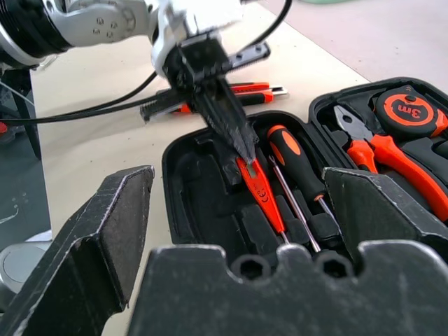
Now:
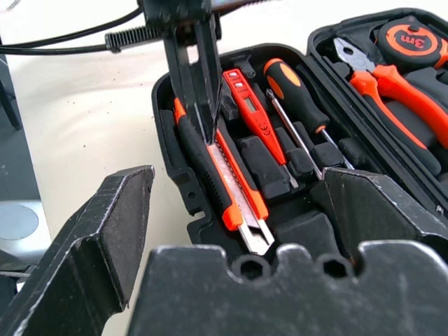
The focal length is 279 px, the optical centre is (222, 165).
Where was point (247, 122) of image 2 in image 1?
[248, 188]
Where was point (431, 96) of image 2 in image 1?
[426, 168]
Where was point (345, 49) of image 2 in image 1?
[344, 117]
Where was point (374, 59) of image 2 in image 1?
[372, 127]
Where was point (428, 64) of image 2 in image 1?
[424, 134]
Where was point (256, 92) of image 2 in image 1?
[259, 157]
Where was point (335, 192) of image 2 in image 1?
on the gripper
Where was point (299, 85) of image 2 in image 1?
[299, 152]
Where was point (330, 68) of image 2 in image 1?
[328, 137]
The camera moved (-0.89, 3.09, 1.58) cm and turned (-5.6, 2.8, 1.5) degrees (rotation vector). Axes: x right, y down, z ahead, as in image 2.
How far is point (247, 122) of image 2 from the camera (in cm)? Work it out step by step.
In image 1: (248, 188)
Lens distortion: small
With the camera's turn undone = (248, 188) rotated by (5.6, -2.8, -1.5) degrees = (234, 160)
Parallax in y = 160 - 122 = 38 px
Pixels from centre = 160 - 165 = -5 px
Depth = (focal length × move down - pixels from centre × move ahead) / parallax = (279 × 3.09 - (-5) × 1.58) / 38 = (862.11 - (-7.9)) / 38 = 870.01 / 38 = 22.9 cm
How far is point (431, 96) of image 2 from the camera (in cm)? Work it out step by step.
In image 1: (426, 168)
Lens distortion: small
With the camera's turn undone = (426, 168) rotated by (5.6, -2.8, -1.5) degrees = (406, 136)
Parallax in y = 136 - 96 = 40 px
Pixels from centre = 136 - 165 = -29 px
Depth = (focal length × move down - pixels from centre × move ahead) / parallax = (279 × 3.09 - (-29) × 1.58) / 40 = (862.11 - (-45.82)) / 40 = 907.93 / 40 = 22.7 cm
